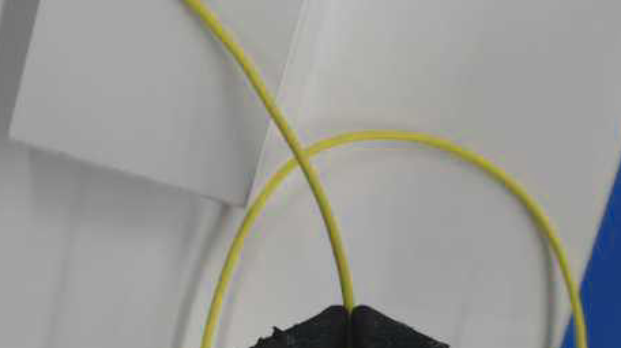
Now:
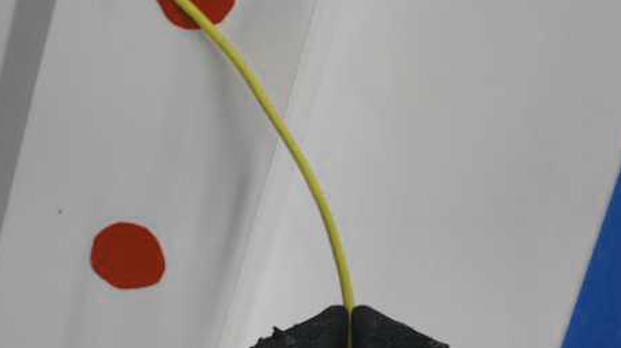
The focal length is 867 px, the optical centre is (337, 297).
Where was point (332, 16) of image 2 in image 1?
out of view
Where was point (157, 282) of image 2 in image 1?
out of view
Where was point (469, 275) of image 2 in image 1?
[538, 18]
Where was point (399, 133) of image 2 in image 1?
out of view
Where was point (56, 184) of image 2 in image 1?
out of view
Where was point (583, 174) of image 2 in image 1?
out of view
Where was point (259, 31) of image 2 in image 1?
out of view
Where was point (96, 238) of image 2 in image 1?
out of view
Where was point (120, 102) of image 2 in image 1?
out of view
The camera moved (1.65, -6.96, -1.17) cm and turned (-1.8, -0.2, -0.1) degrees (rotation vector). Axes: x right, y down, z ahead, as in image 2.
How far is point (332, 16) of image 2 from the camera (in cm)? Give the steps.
Same point in image 1: out of view, so can't triangulate
Estimated depth ~ 20.5 cm
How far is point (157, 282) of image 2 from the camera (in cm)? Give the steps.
Same point in image 1: out of view, so can't triangulate
Estimated depth ~ 20.0 cm
